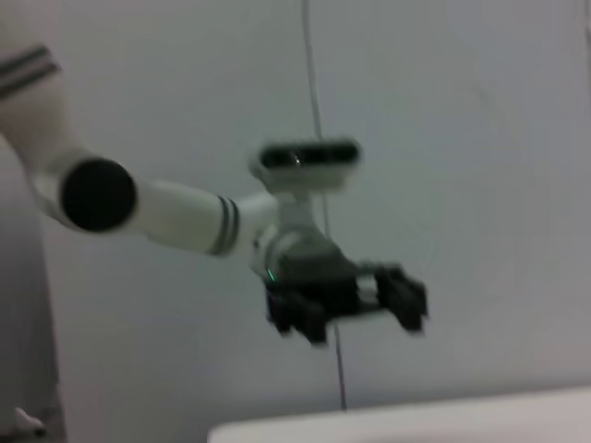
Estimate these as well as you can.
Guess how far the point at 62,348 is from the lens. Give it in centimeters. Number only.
69.7

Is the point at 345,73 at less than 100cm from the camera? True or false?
true

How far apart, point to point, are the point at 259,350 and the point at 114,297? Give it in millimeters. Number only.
195

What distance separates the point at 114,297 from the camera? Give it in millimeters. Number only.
710

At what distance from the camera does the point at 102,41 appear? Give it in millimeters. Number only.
711

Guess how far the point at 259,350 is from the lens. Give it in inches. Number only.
28.4

